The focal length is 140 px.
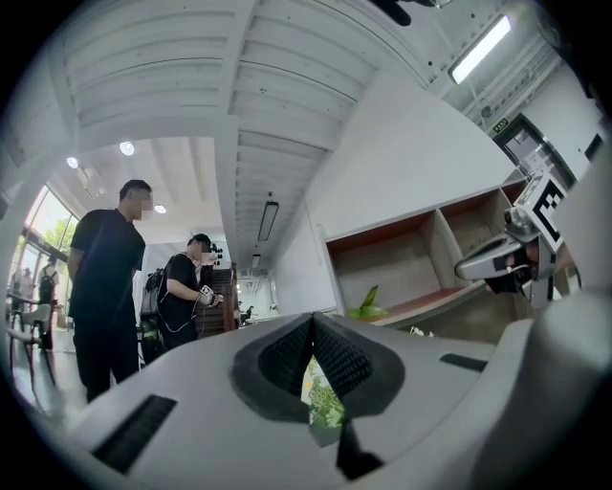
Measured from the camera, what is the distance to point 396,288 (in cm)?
38.2

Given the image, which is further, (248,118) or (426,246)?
(248,118)

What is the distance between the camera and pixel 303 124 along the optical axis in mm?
1279

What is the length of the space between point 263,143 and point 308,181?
0.90 m

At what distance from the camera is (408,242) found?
0.41 metres

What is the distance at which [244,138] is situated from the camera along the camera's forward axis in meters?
1.33

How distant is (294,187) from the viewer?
219.6 centimetres

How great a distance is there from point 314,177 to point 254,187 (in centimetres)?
89.9

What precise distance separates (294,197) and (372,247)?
7.133 ft

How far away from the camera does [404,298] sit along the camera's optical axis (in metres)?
0.37

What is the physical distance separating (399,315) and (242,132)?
1928 millimetres

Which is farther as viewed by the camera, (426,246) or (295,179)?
(295,179)

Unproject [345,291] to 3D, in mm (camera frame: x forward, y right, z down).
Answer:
(421, 115, 145)

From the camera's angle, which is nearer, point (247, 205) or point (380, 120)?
point (380, 120)

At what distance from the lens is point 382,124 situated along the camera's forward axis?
34.77 inches

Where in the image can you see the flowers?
[325, 405]

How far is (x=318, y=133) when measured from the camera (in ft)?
4.53

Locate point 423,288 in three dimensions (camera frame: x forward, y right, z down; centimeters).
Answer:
(35.5, 34.5, 13.3)
